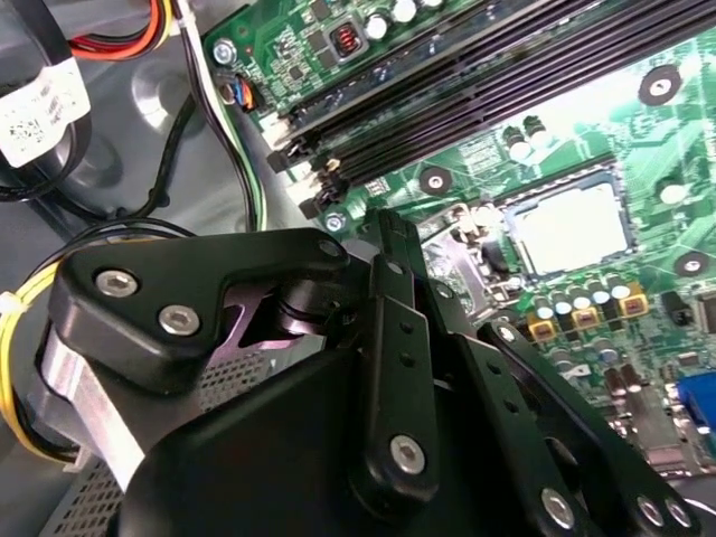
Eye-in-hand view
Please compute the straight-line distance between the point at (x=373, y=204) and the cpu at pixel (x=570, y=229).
7.4 cm.
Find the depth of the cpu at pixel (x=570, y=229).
16.3 cm.
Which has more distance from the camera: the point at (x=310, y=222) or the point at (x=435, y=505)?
The point at (x=310, y=222).
